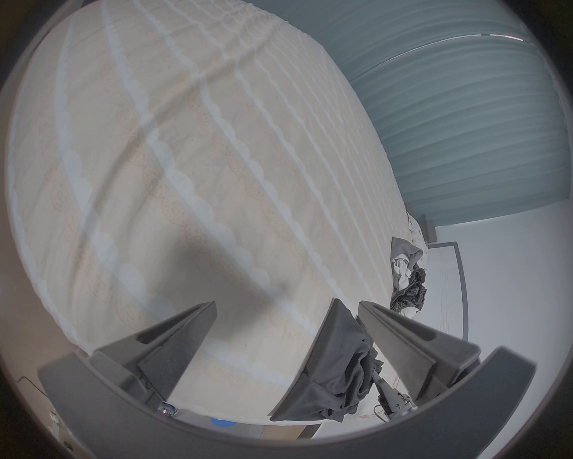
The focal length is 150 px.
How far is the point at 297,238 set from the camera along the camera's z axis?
0.19 m

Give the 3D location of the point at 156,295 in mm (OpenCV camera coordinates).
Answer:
(-93, 48, 87)

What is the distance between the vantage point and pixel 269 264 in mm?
160

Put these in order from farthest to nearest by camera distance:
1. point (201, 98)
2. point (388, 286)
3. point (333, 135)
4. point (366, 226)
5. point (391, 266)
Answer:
point (391, 266), point (388, 286), point (366, 226), point (333, 135), point (201, 98)

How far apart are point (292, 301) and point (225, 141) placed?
7.63 inches

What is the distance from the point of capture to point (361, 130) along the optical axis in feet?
1.83

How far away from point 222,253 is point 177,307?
0.06 metres

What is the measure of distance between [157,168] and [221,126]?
83 mm

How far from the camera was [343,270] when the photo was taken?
0.26m

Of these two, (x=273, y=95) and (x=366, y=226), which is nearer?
(x=273, y=95)

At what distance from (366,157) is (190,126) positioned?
21.85 inches

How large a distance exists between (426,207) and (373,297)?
5.466ft

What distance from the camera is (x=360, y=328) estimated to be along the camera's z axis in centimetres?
25.2

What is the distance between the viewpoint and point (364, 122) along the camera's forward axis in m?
0.65

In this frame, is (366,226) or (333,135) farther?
(366,226)

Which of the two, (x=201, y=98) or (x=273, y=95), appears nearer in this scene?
(x=201, y=98)

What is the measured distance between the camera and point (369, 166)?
0.49 metres

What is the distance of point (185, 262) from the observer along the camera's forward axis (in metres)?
0.11

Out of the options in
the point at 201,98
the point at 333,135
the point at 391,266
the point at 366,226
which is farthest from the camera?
the point at 391,266

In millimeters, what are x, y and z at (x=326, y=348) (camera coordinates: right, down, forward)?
(58, 166, 180)

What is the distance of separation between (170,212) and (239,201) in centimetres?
6.3

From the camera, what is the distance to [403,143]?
1.06m

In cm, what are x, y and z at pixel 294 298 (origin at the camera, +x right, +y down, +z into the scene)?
(1.1, 8.2, 17.7)
